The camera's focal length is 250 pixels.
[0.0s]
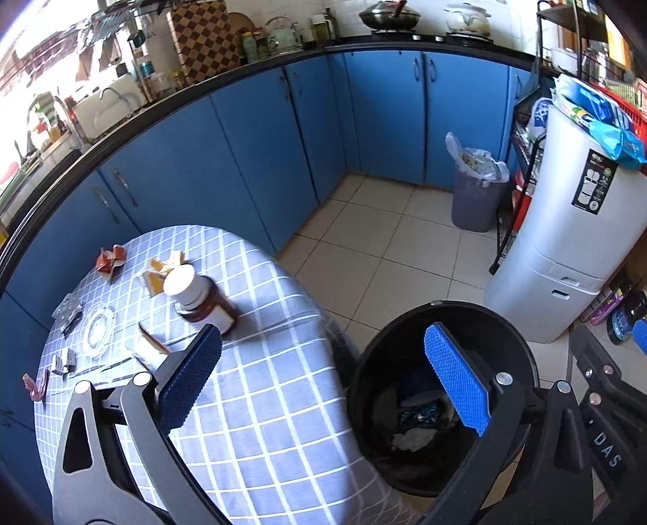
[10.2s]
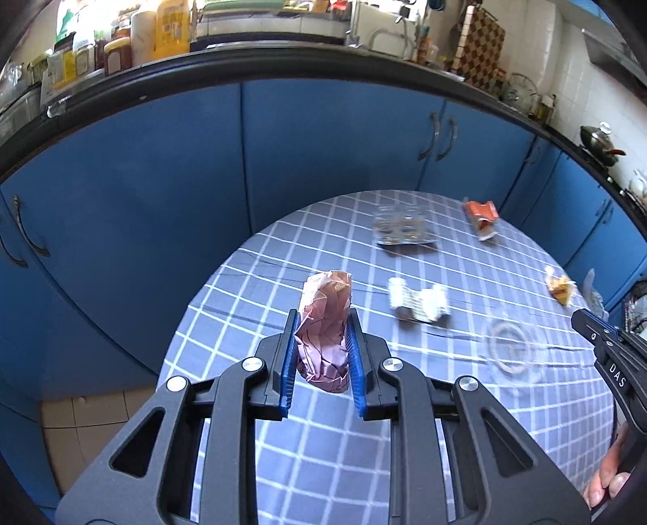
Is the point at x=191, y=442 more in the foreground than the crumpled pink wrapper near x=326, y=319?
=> Yes
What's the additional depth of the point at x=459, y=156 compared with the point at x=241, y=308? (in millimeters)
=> 309 mm
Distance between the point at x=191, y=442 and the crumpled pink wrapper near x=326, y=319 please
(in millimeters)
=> 69 mm
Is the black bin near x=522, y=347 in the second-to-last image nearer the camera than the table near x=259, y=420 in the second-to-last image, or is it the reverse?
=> The table
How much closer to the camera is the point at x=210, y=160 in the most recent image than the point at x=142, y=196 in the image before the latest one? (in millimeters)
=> 215 mm
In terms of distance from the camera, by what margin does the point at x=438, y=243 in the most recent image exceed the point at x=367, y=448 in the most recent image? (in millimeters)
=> 145 mm
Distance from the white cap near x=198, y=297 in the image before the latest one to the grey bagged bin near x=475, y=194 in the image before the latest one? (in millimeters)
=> 1031 mm
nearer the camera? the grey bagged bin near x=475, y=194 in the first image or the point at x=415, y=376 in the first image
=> The point at x=415, y=376 in the first image
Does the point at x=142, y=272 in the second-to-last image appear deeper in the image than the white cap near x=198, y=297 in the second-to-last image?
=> Yes
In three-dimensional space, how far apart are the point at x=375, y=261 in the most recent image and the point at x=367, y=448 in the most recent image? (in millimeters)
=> 171 mm
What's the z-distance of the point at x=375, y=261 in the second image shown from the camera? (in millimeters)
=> 245 mm
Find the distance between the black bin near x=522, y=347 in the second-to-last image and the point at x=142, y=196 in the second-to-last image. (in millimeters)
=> 773 mm
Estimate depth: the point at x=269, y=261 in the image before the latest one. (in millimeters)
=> 259 mm
